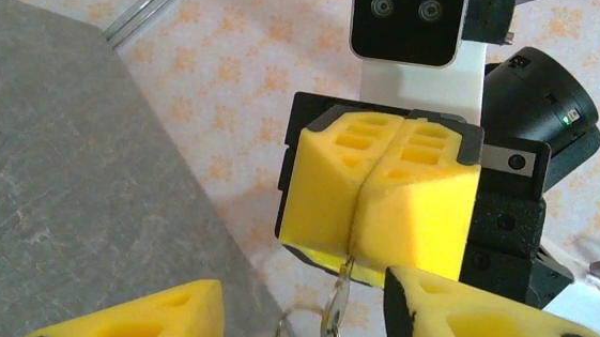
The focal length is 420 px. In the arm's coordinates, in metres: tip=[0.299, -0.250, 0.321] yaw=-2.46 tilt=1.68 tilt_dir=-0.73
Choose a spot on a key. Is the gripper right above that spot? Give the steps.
Key: at (345, 265)
Where the gripper would land: (302, 288)
Offset right in the image: about 0.003 m
Offset up in the image: about 0.003 m
Image right, in the arm's axes = (cos(yaw), sin(yaw)) = (cos(-2.46), sin(-2.46)) = (-0.777, -0.630)
Image up, in the arm's axes = (-sin(yaw), cos(yaw)) = (0.630, -0.777)
Move = offset right * image right + offset up * image up = 0.003 * (-0.777, -0.630) + 0.003 * (0.630, -0.777) = (0.000, -0.004) m
Target = tip + move = (0.299, -0.250) + (0.000, -0.004) = (0.299, -0.254) m
Distance to move = sqrt(0.000^2 + (-0.004)^2) = 0.004 m
Lined up (within 0.02 m)? 0.004 < 0.02, so yes
